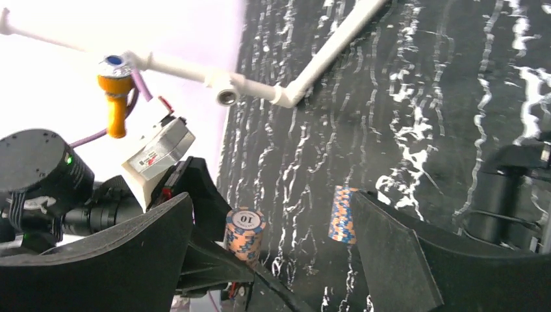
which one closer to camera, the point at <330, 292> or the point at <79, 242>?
point at <79, 242>
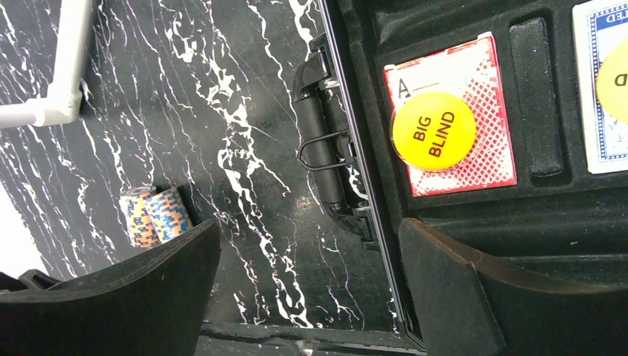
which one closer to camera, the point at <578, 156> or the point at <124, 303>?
point at <124, 303>
